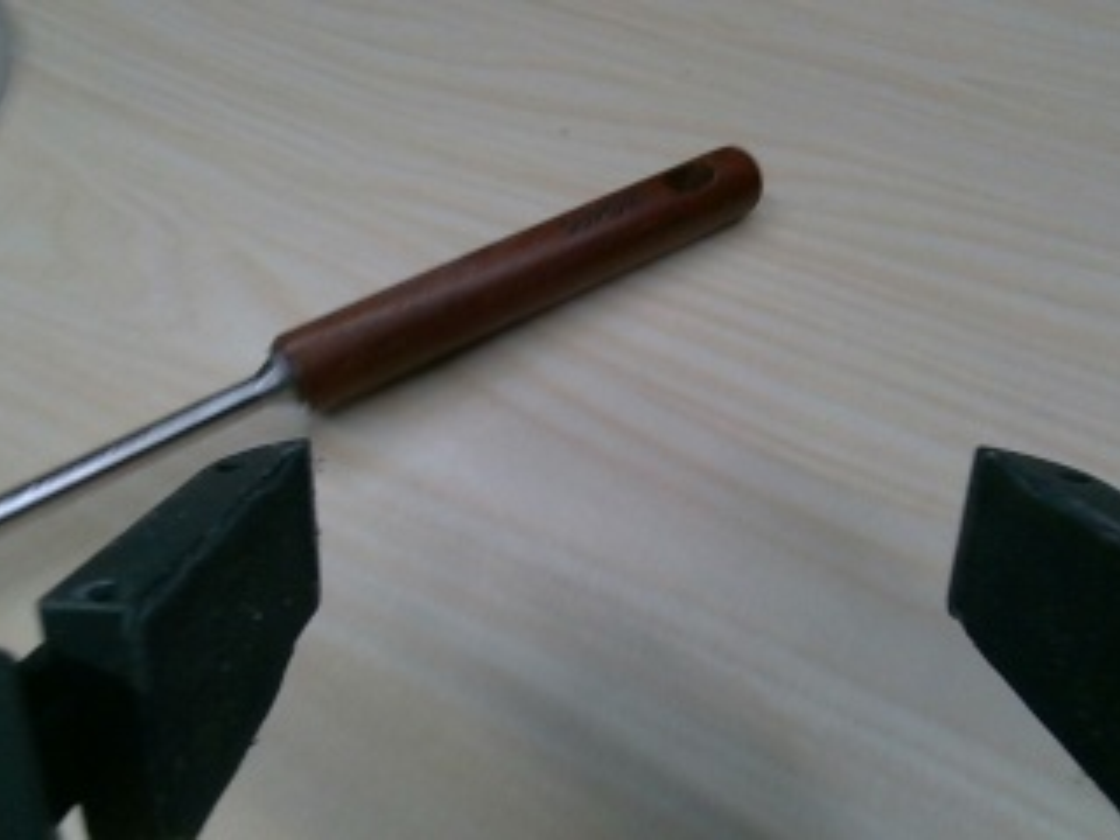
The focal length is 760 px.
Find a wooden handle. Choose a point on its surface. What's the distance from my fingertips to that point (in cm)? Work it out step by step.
Where the fingertips would meet: at (618, 478), depth ≈ 11.2 cm
Wooden handle: at (351, 351), depth ≈ 15.8 cm
Ahead = object depth − fingertip depth = 15.8 − 11.2 = 4.6 cm
Right of the fingertips ≈ -5.2 cm
Down from the fingertips ≈ -2.3 cm
Distance = √(ahead² + right² + down²) = √(4.6² + (-5.2)² + (-2.3)²) = 7.3 cm
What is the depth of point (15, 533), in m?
0.151
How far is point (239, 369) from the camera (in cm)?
17.4
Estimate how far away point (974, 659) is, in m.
0.138
